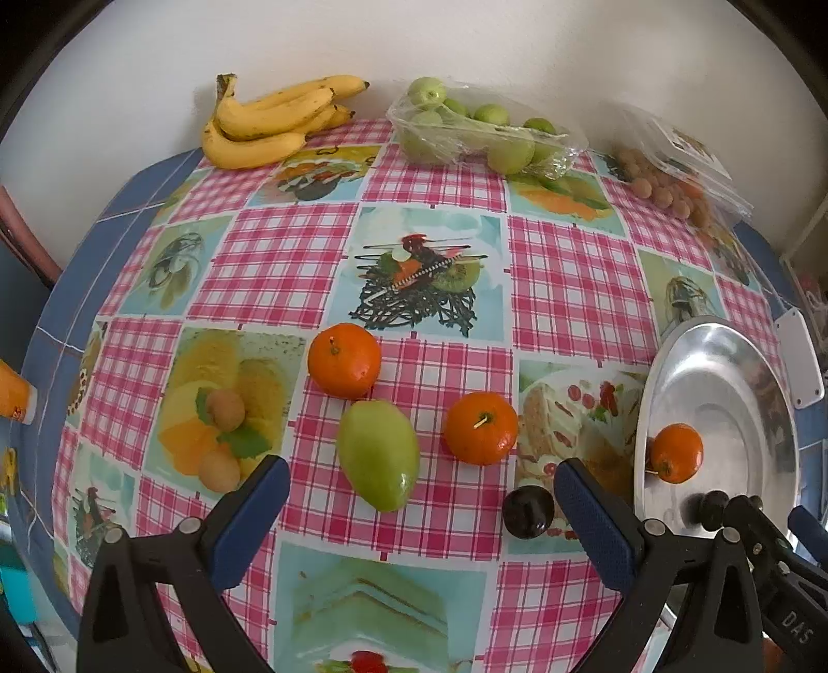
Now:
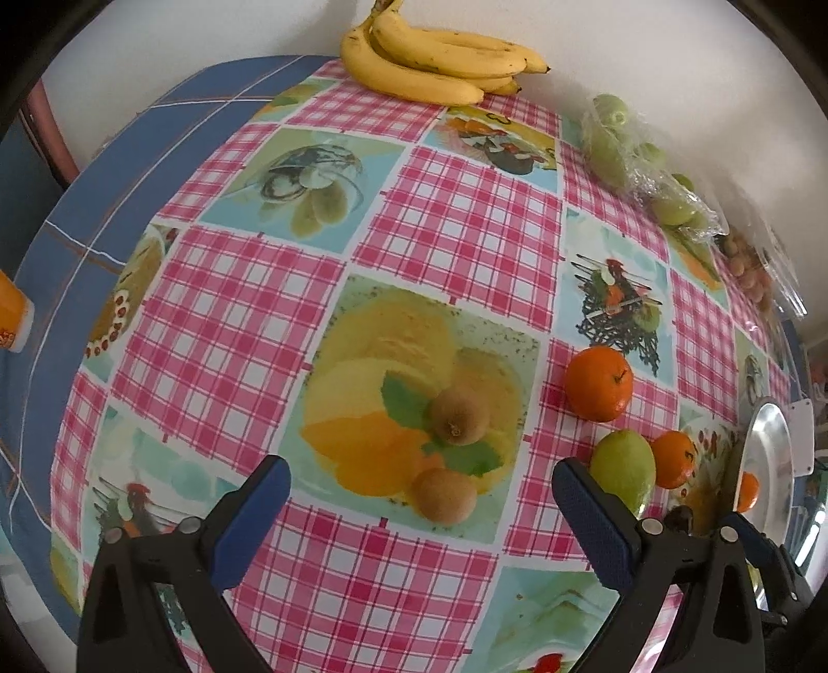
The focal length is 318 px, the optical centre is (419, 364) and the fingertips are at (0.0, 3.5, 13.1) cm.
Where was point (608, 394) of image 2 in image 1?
[326, 369]
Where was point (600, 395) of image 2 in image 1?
[320, 372]
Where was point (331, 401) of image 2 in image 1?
[172, 415]
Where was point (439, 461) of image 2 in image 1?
[227, 448]
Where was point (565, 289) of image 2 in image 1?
[343, 284]
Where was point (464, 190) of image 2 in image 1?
[267, 234]
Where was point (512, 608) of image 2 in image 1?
[300, 585]
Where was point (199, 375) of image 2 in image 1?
[117, 412]
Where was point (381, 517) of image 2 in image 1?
[196, 491]
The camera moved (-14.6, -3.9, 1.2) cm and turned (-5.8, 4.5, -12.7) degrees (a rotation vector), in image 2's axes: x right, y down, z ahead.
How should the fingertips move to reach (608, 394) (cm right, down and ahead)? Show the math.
Same point in image 1: (326, 369)
Lens distortion: too large to triangulate
Estimated depth ≈ 13.4 cm
Right of the camera ≈ 9.1 cm
Down from the camera ≈ 1.5 cm
From the fingertips = (right, down, depth) − fingertips = (9.1, 1.5, 13.4) − (0.0, 3.5, 13.1) = (9.1, -2.0, 0.3) cm
Would closing now pinch that exact spot? no
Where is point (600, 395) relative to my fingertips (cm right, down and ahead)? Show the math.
Same point in image 1: (320, 372)
Lens distortion: too large to triangulate
Estimated depth ≈ 13.5 cm
Right of the camera ≈ 8.7 cm
Down from the camera ≈ 1.5 cm
From the fingertips = (right, down, depth) − fingertips = (8.7, 1.5, 13.5) − (0.0, 3.5, 13.1) = (8.7, -2.0, 0.4) cm
Would closing now pinch that exact spot? no
